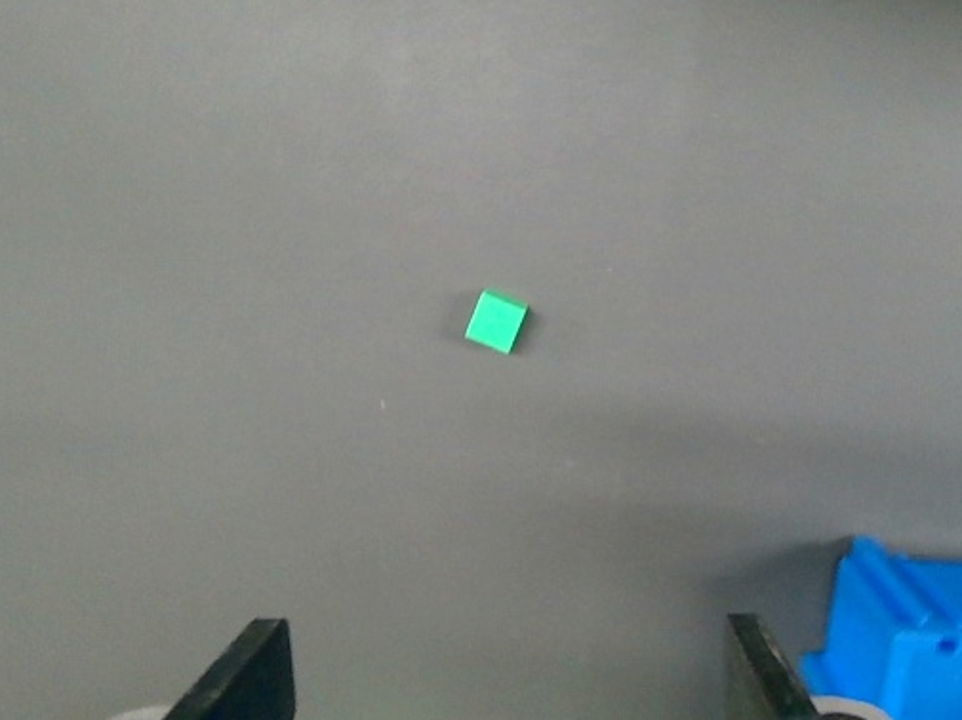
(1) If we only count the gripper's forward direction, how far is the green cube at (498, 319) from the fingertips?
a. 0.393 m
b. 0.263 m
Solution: a
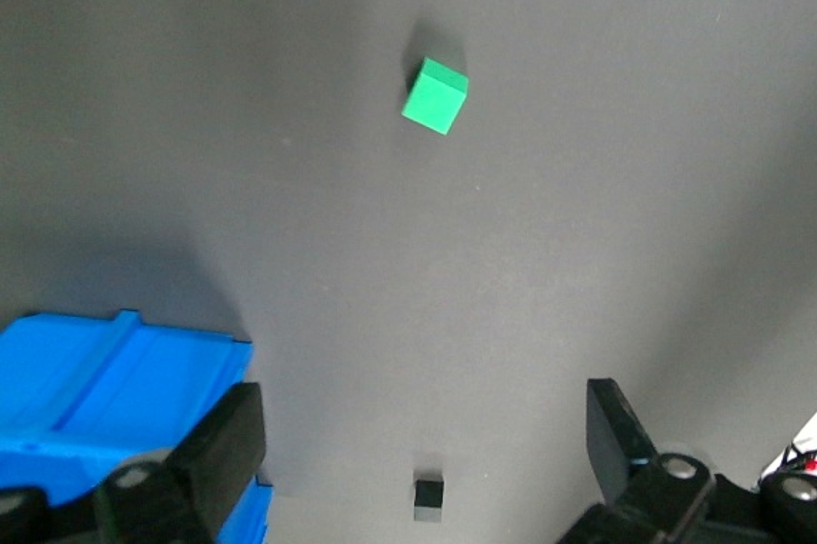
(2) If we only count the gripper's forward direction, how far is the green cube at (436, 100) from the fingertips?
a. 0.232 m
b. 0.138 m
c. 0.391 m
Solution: a
